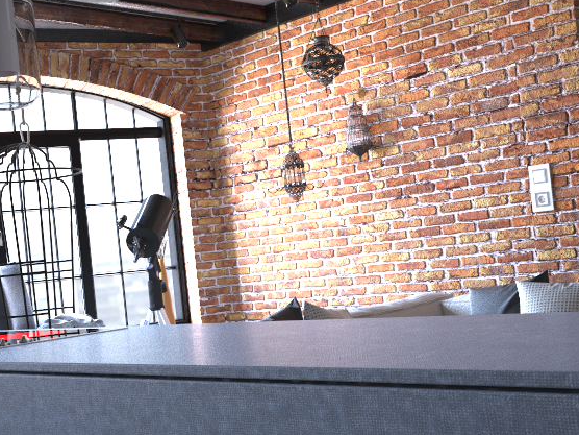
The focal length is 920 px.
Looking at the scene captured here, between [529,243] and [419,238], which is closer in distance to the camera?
[529,243]

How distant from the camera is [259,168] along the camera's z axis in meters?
6.65

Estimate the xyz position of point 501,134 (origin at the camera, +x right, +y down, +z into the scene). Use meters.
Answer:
(1.20, -0.47, 5.30)

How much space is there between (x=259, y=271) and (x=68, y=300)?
37953mm

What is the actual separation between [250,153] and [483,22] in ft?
6.74

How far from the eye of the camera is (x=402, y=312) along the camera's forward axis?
501cm

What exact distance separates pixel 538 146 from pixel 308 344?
394cm

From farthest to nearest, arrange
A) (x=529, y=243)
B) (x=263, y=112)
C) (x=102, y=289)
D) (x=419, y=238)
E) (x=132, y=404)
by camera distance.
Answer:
1. (x=102, y=289)
2. (x=263, y=112)
3. (x=419, y=238)
4. (x=529, y=243)
5. (x=132, y=404)

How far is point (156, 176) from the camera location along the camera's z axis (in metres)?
44.3

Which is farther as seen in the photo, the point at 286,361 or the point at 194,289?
the point at 194,289

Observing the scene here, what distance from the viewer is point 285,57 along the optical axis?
643 centimetres

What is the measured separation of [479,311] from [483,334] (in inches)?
141

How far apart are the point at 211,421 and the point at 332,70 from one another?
469 centimetres

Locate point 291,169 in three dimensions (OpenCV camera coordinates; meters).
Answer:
(0.01, -0.31, 5.99)

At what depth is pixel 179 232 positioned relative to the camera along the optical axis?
7.03 meters

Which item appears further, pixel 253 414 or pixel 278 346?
pixel 278 346

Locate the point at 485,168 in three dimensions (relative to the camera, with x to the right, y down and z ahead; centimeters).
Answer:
(113, -28, 538)

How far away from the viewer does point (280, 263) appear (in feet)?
21.5

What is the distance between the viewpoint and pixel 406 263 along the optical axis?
5799mm

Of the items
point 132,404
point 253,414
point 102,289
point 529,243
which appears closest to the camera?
point 253,414

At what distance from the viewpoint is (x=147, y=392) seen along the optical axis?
4.72 ft

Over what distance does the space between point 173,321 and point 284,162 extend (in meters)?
1.56

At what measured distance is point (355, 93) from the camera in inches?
237
